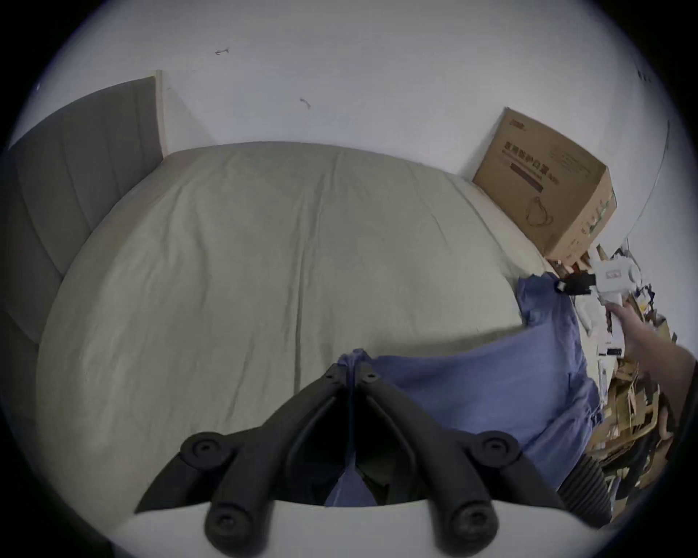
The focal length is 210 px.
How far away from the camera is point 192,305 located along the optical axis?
0.21 meters

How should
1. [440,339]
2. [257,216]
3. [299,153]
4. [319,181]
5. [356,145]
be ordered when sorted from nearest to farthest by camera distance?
[440,339] < [257,216] < [319,181] < [299,153] < [356,145]

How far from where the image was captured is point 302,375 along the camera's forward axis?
0.642 feet

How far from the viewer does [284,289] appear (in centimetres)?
25.6

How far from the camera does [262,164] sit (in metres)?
0.49

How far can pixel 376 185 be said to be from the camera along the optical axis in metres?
0.52

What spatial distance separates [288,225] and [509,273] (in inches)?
20.31

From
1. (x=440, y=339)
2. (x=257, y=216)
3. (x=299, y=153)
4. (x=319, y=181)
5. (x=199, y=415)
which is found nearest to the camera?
(x=199, y=415)

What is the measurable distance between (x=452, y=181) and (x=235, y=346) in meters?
0.97

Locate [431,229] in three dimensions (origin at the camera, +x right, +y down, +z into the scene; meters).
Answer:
(0.185, -0.114, 0.433)

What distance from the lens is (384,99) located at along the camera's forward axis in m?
0.60

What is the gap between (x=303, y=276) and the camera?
0.904ft

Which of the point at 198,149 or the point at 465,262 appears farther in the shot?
the point at 198,149

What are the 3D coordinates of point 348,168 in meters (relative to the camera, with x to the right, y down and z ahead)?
(-0.004, -0.334, 0.563)

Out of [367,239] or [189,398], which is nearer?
[189,398]

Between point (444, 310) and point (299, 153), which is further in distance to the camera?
point (299, 153)

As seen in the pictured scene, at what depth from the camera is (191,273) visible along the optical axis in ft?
0.78

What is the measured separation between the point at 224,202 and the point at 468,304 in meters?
0.49

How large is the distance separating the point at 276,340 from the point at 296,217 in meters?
0.23

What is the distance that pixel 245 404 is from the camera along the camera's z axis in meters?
0.16

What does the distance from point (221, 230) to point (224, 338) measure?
194 millimetres

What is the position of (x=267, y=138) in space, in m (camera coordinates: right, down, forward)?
(-0.321, -0.556, 0.647)

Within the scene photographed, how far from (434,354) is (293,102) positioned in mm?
875
